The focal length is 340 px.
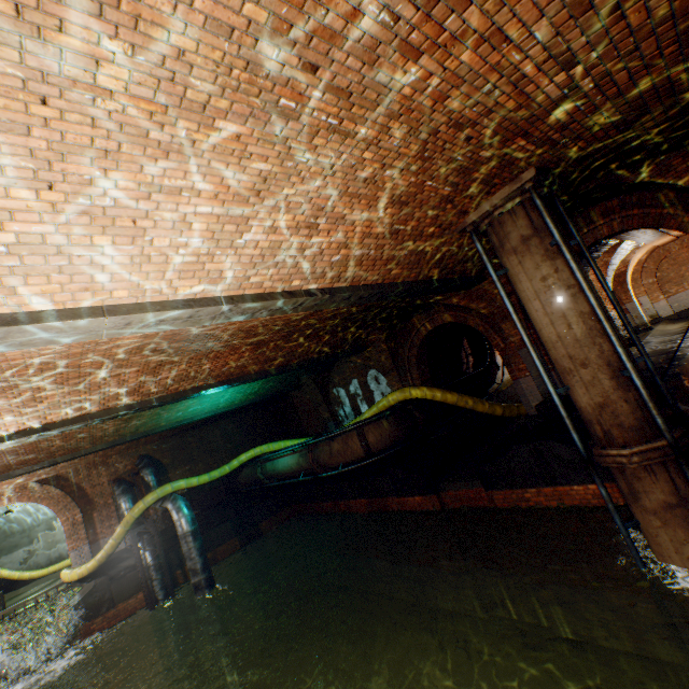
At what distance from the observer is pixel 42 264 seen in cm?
287

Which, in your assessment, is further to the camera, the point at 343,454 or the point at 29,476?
the point at 29,476

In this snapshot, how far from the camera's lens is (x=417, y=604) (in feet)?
37.5

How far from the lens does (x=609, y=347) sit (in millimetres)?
5062

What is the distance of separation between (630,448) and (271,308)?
5.49 metres

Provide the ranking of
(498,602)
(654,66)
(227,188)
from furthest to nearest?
(498,602) > (654,66) > (227,188)

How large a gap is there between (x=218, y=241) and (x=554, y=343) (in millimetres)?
5118

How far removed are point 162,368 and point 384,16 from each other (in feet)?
22.6

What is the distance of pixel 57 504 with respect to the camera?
13.6 meters

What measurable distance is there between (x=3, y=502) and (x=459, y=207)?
18.1 m

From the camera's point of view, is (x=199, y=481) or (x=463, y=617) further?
(x=199, y=481)

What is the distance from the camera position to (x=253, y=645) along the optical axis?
13414 millimetres

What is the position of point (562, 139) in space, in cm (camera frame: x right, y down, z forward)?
(285, -268, 450)

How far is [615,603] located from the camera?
284 inches

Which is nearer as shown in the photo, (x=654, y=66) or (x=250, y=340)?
(x=654, y=66)

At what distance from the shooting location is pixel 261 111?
100 inches

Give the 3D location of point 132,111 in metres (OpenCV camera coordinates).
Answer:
(-1.35, -1.49, 2.20)

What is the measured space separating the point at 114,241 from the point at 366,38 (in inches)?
100

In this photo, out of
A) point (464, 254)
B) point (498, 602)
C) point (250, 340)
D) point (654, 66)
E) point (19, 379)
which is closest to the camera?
point (654, 66)

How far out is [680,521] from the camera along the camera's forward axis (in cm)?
471

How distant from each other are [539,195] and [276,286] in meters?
4.46

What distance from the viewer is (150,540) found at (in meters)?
12.5

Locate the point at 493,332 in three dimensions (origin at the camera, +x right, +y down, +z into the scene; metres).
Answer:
(4.45, -0.37, 10.28)
